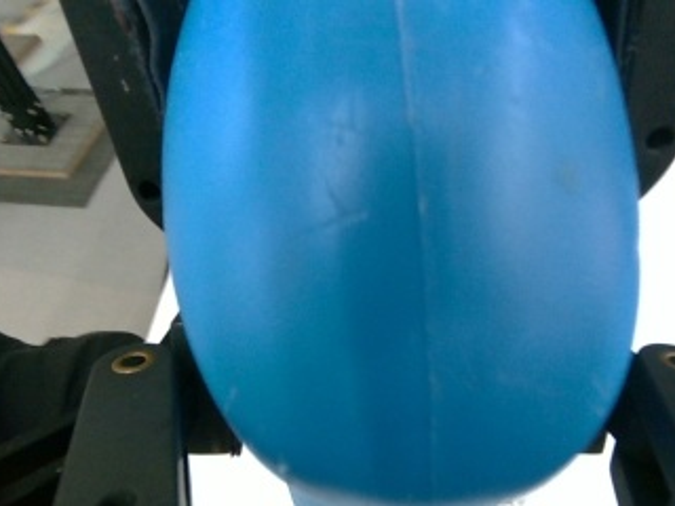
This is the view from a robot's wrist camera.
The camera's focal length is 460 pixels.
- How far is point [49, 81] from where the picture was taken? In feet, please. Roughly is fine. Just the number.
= 6
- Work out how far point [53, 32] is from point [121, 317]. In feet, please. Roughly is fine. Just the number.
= 5
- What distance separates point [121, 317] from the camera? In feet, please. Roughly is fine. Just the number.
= 4
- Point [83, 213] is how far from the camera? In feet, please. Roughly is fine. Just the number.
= 4
